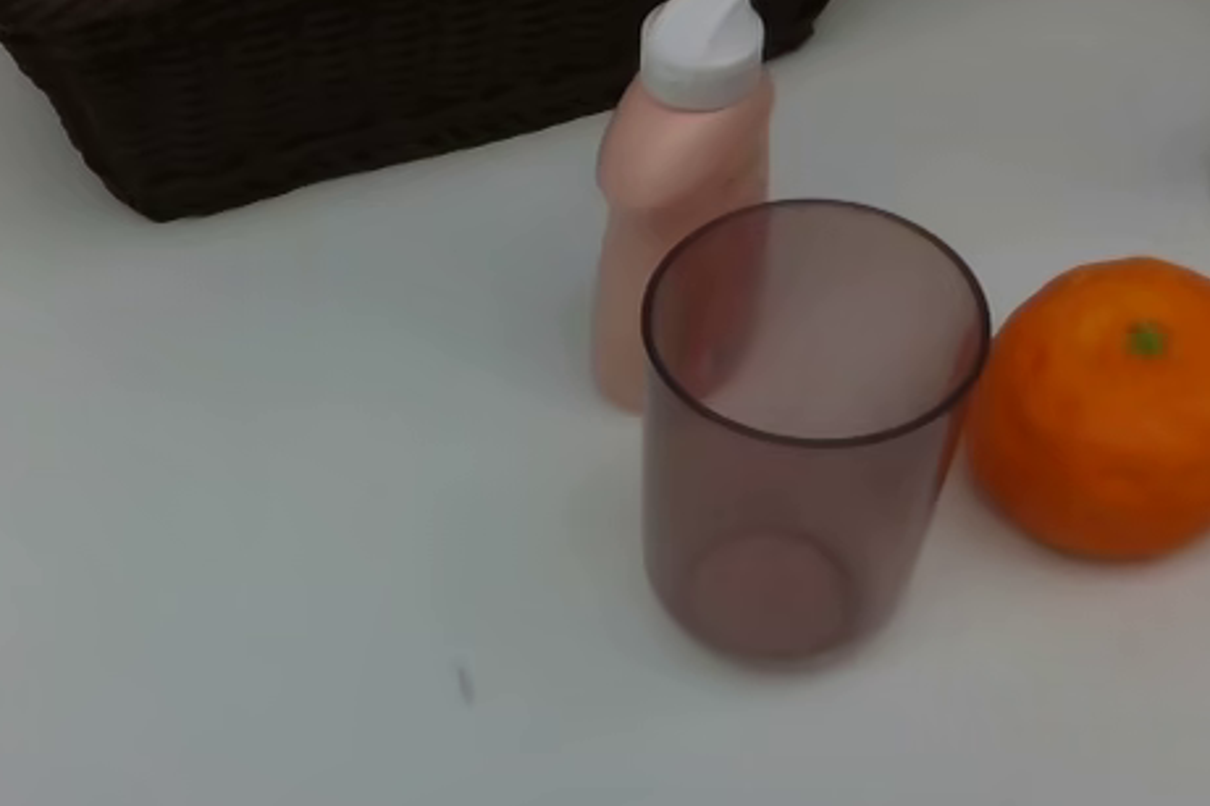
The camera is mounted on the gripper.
### how far and which way, in camera directions (left/right, up/down, forward/back), is the orange near (1101,413) from the pink bottle near (686,150)?
[A] left 9.8 cm, then up 6.3 cm, then back 0.2 cm
[B] right 9.8 cm, then up 6.3 cm, then back 0.2 cm
[C] right 9.8 cm, then down 6.3 cm, then back 0.2 cm
[D] left 9.8 cm, then down 6.3 cm, then back 0.2 cm
C

### Looking at the gripper camera image, is the translucent pinkish-brown cup wider than 4 cm?
[A] Yes
[B] No
A

### In the camera view, which way is the orange near (1101,413) from the translucent pinkish-brown cup: left or right?
[A] right
[B] left
A

### Does the dark basket near (229,59) need to move down or up in the image so that it reaches the translucent pinkish-brown cup?
[A] down
[B] up
A

### The dark basket near (229,59) is the destination. Which way should the translucent pinkish-brown cup be pushed: left or right?
[A] right
[B] left
B

